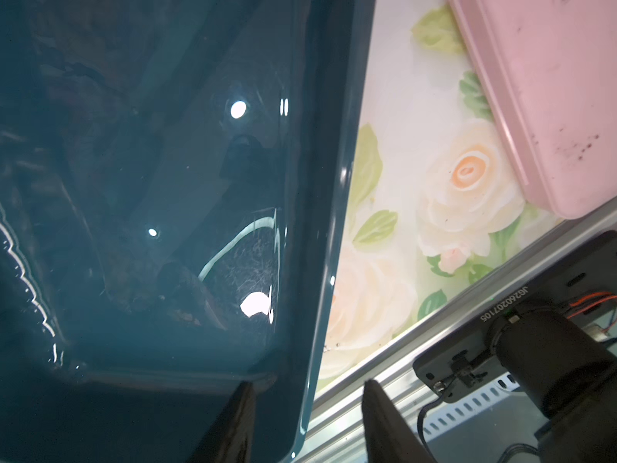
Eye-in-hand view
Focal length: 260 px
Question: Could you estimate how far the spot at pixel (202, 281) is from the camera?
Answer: 0.204 m

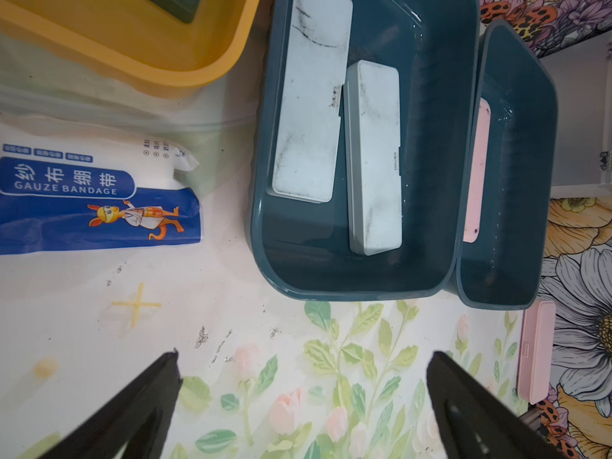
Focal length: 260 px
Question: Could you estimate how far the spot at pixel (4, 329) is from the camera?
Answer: 0.165 m

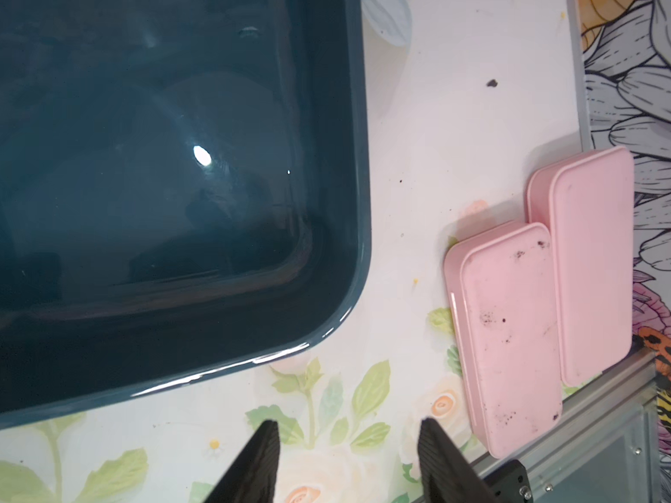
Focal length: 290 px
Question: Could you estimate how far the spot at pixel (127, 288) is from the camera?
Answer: 0.190 m

